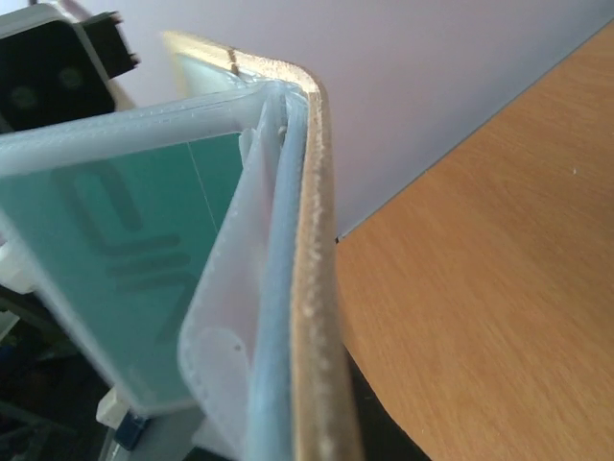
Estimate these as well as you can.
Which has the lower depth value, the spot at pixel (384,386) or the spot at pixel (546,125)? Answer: Out of the spot at pixel (384,386) and the spot at pixel (546,125), closest to the camera is the spot at pixel (384,386).
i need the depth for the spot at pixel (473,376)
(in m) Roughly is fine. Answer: The camera is separated from the spot at pixel (473,376) by 0.37 meters.
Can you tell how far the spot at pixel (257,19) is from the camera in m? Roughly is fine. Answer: Seen from the camera, the spot at pixel (257,19) lies at a depth of 0.56 meters.
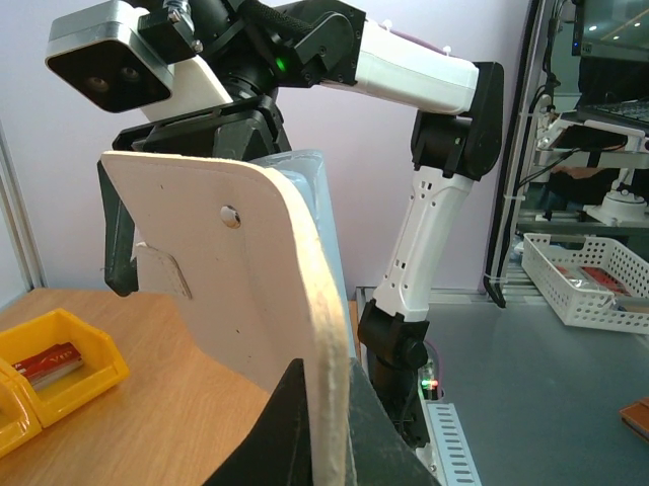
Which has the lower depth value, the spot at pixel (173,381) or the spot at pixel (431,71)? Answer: Out of the spot at pixel (173,381) and the spot at pixel (431,71), closest to the camera is the spot at pixel (431,71).
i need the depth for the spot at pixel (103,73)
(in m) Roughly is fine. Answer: The camera is separated from the spot at pixel (103,73) by 0.18 meters.
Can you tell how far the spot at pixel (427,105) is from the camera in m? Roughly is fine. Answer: Seen from the camera, the spot at pixel (427,105) lies at a depth of 0.41 meters.
